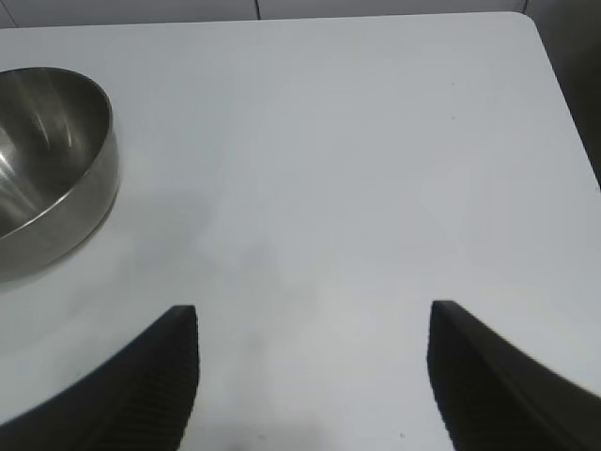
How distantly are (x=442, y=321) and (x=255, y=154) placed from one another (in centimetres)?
38.2

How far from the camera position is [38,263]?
1.190ft

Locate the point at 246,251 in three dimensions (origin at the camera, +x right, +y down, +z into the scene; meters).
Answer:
(-0.047, 0.030, 0.397)

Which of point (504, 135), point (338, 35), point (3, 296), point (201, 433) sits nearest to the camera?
point (201, 433)

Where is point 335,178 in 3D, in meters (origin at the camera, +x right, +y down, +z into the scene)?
(0.030, -0.035, 0.449)

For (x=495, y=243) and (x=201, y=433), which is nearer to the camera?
(x=201, y=433)

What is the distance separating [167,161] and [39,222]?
0.519 feet

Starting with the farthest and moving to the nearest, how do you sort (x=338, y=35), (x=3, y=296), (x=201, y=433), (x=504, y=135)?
1. (x=338, y=35)
2. (x=504, y=135)
3. (x=3, y=296)
4. (x=201, y=433)

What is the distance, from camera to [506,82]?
0.536m

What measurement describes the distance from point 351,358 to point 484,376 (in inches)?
10.06

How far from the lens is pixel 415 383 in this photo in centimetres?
32.3

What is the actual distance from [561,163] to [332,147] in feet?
0.699

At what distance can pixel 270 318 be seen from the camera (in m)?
0.357

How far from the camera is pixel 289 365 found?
33.3cm

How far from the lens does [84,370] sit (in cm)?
33.5

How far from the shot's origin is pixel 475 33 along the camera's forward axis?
1.982ft

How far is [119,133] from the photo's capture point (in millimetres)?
497

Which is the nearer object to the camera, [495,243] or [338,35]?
[495,243]

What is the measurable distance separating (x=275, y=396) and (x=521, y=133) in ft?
1.141

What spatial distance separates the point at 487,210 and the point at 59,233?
1.126 feet

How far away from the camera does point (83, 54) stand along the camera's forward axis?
0.596 m

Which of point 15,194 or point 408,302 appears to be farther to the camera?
point 15,194

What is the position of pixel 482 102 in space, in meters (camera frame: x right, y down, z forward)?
(0.189, -0.119, 0.514)
